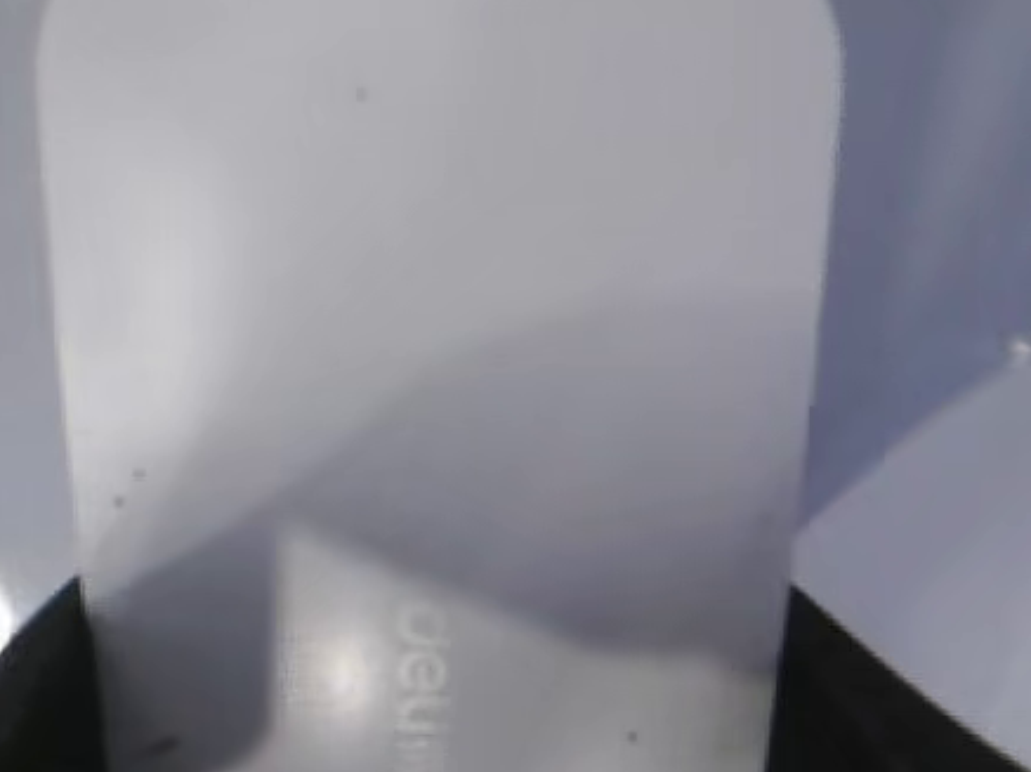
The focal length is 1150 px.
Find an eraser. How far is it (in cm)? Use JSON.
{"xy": [432, 350], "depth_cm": 9.2}
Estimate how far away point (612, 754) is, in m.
0.103
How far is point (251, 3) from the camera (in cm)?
8.5
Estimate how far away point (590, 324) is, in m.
0.091
